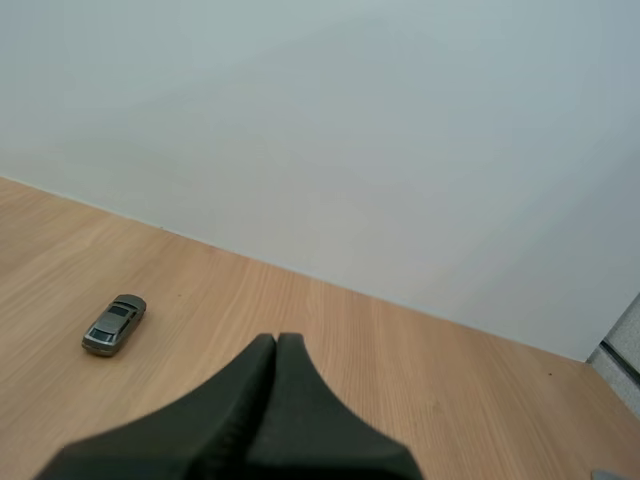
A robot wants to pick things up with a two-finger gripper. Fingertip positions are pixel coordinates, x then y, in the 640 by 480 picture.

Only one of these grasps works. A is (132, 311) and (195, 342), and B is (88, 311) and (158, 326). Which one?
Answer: B

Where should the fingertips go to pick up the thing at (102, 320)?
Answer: [[91, 320], [145, 334]]

